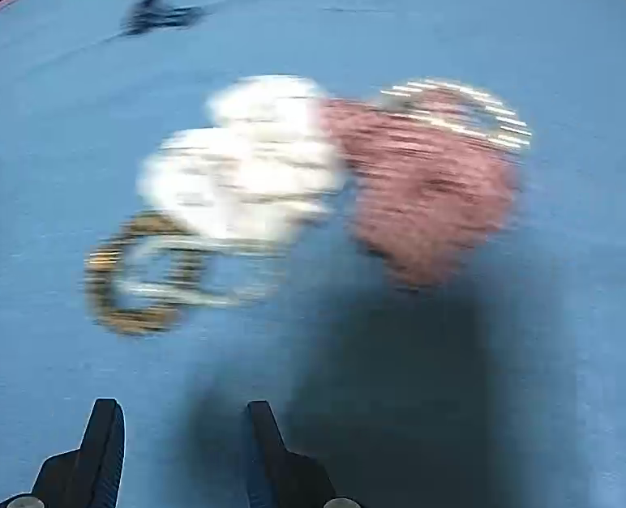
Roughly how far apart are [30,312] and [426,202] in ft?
0.620

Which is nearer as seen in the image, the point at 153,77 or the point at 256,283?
the point at 256,283

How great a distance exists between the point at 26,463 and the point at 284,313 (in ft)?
0.408

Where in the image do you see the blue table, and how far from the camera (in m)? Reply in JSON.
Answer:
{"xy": [512, 416], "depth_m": 0.150}

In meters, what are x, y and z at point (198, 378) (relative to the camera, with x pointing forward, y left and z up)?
(0.179, 0.042, -0.047)

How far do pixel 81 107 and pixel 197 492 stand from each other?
10.95 inches

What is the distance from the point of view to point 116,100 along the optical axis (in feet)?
1.013

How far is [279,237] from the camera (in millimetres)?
198

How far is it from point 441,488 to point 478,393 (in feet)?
0.109

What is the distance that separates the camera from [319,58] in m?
0.282

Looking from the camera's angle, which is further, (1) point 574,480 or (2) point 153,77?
(2) point 153,77

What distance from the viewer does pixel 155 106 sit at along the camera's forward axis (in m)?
0.291

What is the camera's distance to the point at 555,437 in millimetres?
143

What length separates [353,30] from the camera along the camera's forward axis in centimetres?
29.3

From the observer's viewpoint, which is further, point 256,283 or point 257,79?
point 257,79

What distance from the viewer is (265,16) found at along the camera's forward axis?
1.080 ft

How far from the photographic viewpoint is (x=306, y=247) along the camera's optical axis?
204 mm

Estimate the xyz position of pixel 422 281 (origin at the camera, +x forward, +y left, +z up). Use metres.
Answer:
(0.166, -0.037, -0.009)
